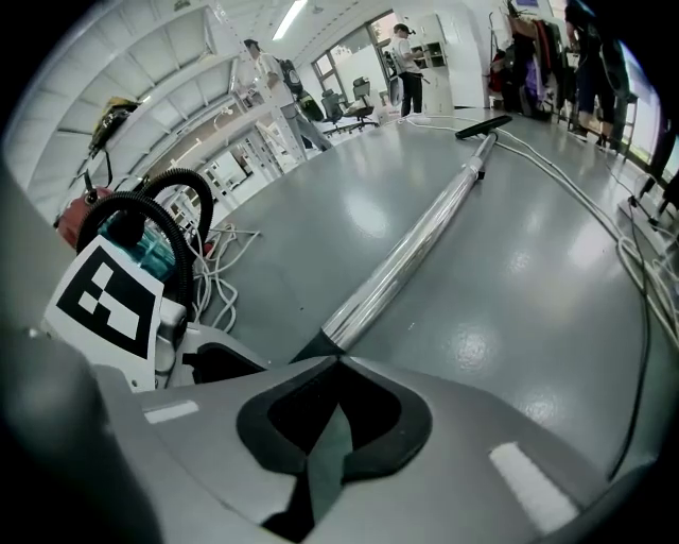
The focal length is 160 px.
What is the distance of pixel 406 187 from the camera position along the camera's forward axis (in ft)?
0.977

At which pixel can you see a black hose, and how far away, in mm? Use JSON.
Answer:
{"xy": [199, 230], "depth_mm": 353}

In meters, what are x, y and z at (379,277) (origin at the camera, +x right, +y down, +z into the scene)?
(0.042, 0.003, 0.165)

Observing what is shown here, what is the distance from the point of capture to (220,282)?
1.122 feet

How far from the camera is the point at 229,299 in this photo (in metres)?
0.294

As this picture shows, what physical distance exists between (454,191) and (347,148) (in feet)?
2.286

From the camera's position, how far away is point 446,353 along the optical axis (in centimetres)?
12.7

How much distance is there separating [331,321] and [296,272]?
0.135 meters

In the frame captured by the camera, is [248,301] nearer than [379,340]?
No

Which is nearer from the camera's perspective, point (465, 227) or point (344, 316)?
point (344, 316)

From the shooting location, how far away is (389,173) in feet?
1.179

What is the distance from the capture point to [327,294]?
0.215 metres

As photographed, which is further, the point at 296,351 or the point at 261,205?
the point at 261,205

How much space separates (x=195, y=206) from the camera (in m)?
4.091

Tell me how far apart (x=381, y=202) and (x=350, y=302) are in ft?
0.750

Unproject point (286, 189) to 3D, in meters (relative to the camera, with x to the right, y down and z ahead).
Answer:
(-0.202, -0.329, 0.560)

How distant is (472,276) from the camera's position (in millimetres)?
155

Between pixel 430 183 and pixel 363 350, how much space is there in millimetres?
339
